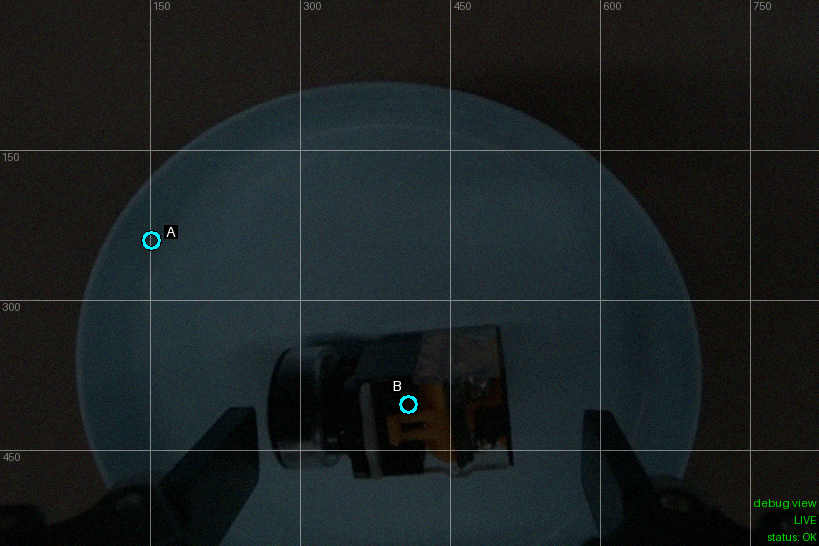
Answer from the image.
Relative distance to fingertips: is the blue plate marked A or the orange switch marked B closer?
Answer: The nearer one: the orange switch.
